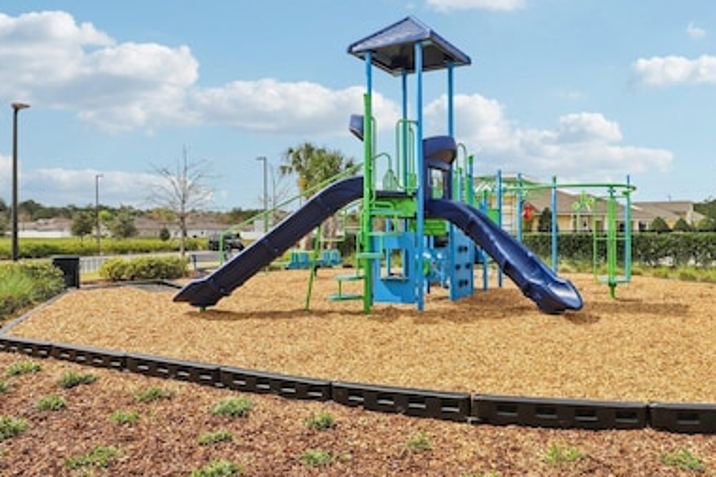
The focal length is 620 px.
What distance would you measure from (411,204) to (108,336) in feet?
16.3

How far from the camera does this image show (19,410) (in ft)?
19.6

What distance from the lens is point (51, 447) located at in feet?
16.2

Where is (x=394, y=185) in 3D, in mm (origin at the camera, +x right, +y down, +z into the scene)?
(665, -910, 10593)

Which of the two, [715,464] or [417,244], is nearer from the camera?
[715,464]

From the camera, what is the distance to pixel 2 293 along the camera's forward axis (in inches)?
478

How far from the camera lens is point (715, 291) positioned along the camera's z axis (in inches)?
450

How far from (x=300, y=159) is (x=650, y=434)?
39532 mm

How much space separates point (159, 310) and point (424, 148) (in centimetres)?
530

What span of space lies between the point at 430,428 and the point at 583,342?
3020 mm

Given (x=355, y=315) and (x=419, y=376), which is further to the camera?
(x=355, y=315)

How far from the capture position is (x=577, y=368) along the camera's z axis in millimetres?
6029

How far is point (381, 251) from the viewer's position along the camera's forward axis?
10.0 metres

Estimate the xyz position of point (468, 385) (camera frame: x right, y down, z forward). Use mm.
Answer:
(1033, 1355, 5646)

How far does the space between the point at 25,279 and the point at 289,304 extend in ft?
19.6

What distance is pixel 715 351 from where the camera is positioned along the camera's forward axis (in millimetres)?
6336

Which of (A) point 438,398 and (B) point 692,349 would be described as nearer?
(A) point 438,398

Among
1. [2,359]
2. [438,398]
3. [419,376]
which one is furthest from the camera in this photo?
[2,359]

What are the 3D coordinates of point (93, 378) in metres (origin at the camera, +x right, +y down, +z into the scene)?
(-2.74, 1.46, 6.87)

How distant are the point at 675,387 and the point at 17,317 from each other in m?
10.6

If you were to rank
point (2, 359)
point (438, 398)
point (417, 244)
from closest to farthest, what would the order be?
point (438, 398) → point (2, 359) → point (417, 244)

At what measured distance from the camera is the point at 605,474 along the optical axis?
380 centimetres

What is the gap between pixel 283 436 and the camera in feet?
15.8
